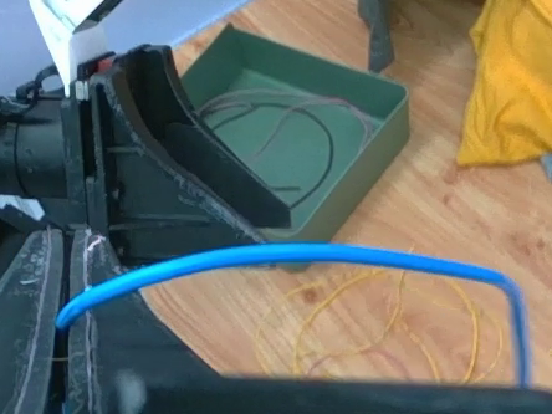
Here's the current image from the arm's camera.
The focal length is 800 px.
Q1. Depth estimate for the spot at pixel (115, 162), please. I need it in millimeters.
A1. 390 mm

Q2. Along the viewing direction, how far away is the spot at pixel (179, 24), in millimeters?
A2. 956 mm

Q3. Now determine: the spot at pixel (154, 165) or the spot at pixel (241, 35), which is farther from the camera?
A3. The spot at pixel (241, 35)

Q4. What's the distance to the spot at pixel (429, 75) from the camera position, in millimeters?
A4. 816 mm

Q5. Depth of the spot at pixel (154, 127) from the viewer, in millimeters?
A5. 443 mm

Q6. Find the real distance, not the image one, between the spot at pixel (486, 347) and the spot at pixel (154, 127). I need it in millimeters.
A6. 331 mm

Q7. Distance between the spot at pixel (115, 162) and the spot at pixel (429, 75) please
I need it in millimeters.
A7. 490 mm

Q8. From this vantage point, how far off is the spot at pixel (486, 347), in millimeters?
A8. 650 mm

